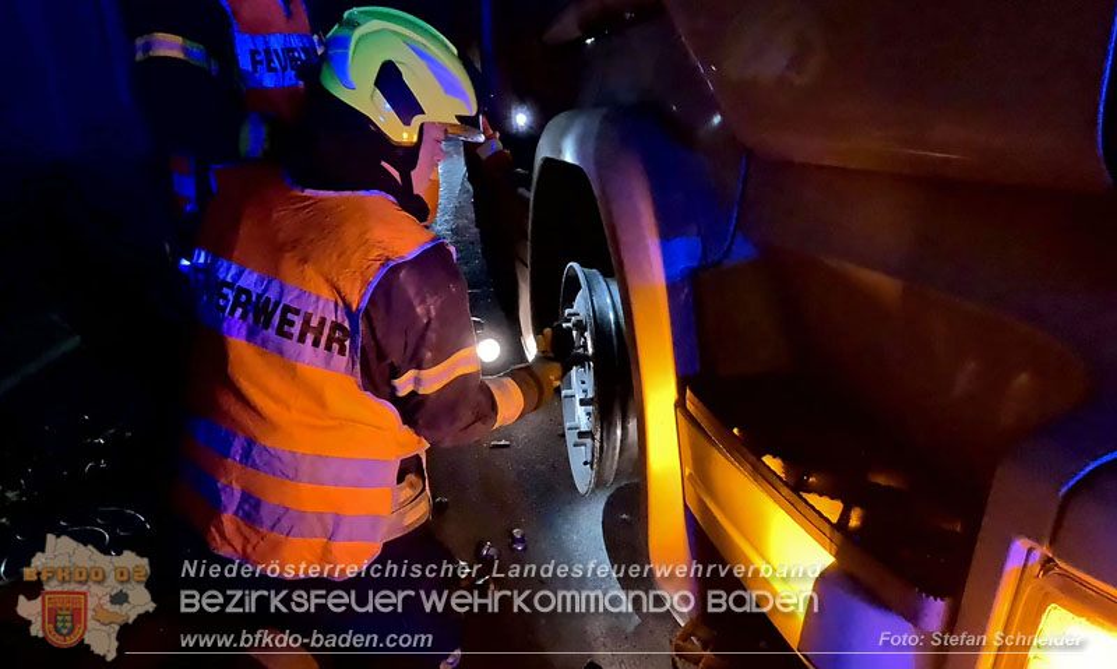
The dark blue jacket sleeve at 434,354 is how far from the camera? No need to be exact. Say it as you would aloud. Answer: one hundred thirty-seven centimetres
What depth would a depth sensor at the camera report for the brake disc? No need to be exact. Say it as you would aloud. Answer: one hundred fifty-nine centimetres
Where along the depth axis is pixel 837,39, counting from the camera? No need to be exact. Say it as you would aloud. Answer: ninety-seven centimetres
How far is the truck wheel arch from me, looking through this camera? No need to be exact. Say it as you would aloud. Answer: one hundred thirty-two centimetres
What's the distance from my viewpoint to the firefighter in orange jacket at 339,317? No need to be exact. Say it as you would aloud. Answer: one hundred thirty-one centimetres
